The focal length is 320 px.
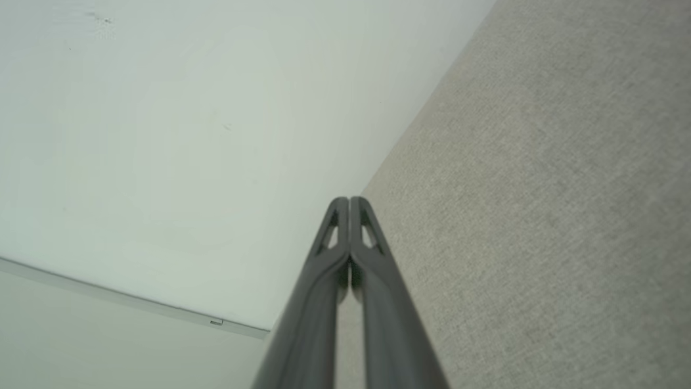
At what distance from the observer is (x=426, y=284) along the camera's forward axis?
24.5 cm

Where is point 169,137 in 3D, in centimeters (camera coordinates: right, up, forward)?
(-35.8, 11.7, 64.8)

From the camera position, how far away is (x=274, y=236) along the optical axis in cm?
81.1

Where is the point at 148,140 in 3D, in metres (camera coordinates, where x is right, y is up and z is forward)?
(-0.403, 0.110, 0.653)

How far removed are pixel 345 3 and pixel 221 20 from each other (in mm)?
206

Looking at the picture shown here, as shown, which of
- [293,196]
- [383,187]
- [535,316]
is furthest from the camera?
[293,196]

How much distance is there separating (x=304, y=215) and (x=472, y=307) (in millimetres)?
594

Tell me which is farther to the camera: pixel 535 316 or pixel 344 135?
pixel 344 135

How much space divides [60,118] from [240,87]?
37.5 cm

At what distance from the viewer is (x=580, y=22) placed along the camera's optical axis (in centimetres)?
20.7

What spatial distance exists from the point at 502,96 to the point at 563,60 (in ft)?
0.159

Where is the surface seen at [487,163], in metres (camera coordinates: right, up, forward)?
(0.104, 0.023, 0.236)

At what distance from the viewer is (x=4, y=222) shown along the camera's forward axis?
0.774m

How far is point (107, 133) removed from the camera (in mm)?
640

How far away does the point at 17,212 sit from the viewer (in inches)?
29.76

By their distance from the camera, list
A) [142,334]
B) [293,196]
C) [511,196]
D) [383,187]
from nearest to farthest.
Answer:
1. [511,196]
2. [383,187]
3. [293,196]
4. [142,334]

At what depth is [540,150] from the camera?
0.644ft

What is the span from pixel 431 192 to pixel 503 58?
5.04 inches

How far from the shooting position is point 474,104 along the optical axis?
282mm

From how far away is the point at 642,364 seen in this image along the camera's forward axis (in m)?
0.122

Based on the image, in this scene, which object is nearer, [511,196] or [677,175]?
[677,175]

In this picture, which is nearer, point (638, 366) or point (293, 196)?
point (638, 366)

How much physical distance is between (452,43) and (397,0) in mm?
117
